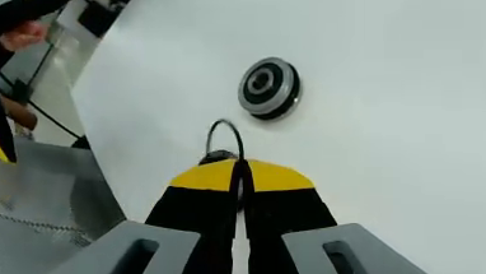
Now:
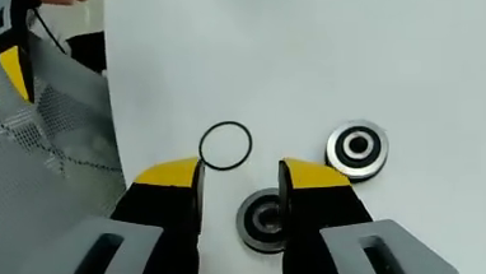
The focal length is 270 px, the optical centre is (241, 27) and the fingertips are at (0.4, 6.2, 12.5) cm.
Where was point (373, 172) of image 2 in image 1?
[286, 101]
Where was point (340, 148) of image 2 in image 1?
[246, 91]
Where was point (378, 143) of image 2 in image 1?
[279, 71]
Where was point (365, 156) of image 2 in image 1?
[269, 86]
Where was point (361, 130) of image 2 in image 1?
[263, 67]
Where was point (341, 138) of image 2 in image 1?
[247, 81]
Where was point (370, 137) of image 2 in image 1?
[270, 69]
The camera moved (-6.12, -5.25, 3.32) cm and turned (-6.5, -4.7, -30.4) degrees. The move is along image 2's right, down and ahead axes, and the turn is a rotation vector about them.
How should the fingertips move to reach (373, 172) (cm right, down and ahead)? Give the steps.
Same point in image 1: (286, 101)
Lens distortion: too large to triangulate
Depth by eye ~ 13.5 cm
Right of the camera ~ 8.2 cm
Down from the camera ~ 9.0 cm
From the fingertips = (right, down, depth) - fingertips = (8.2, 9.0, 13.5) - (0.4, 6.2, 12.5) = (7.8, 2.8, 1.0) cm
Between the fingers? no
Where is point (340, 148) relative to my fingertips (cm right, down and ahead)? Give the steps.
Same point in image 1: (246, 91)
Lens distortion: too large to triangulate
Depth by eye ~ 15.2 cm
Right of the camera ~ 6.4 cm
Down from the camera ~ 7.7 cm
From the fingertips = (right, down, depth) - fingertips = (6.4, 7.7, 15.2) - (0.4, 6.2, 12.5) = (6.0, 1.5, 2.7) cm
Between the fingers? no
